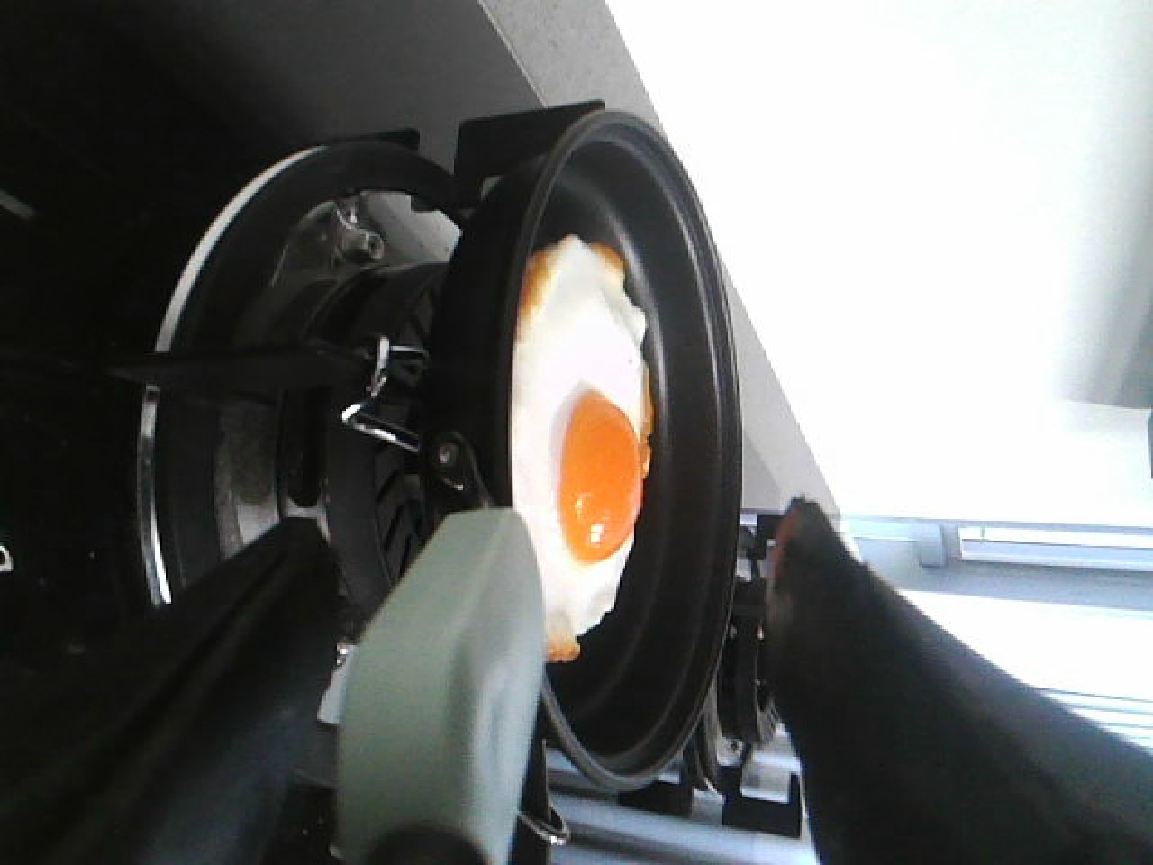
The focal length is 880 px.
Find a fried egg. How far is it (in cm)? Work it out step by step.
Location: (582, 404)
Edges: (581, 240), (581, 633)
Apparent span = 633 - 240 = 393 px
True span ≈ 10.3 cm
Distance from the camera = focal length × true span / apparent span = 880 × 10.3 / 393 = 23.1 cm
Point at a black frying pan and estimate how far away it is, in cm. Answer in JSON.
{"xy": [609, 184], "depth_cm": 24.2}
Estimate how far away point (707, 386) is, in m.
0.30
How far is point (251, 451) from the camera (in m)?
0.20
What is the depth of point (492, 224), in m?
0.18
